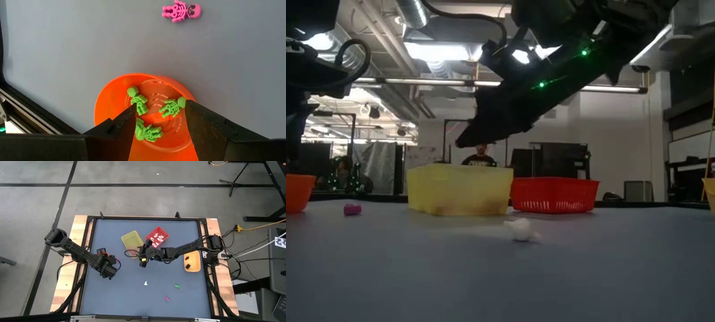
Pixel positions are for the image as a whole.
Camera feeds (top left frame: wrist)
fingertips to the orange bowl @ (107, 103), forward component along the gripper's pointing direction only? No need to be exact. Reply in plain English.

Moving straight along its axis, the tool tip reaches the level of the orange bowl @ (107, 103) after 5 centimetres.

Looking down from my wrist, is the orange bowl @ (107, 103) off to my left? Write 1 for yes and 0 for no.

1

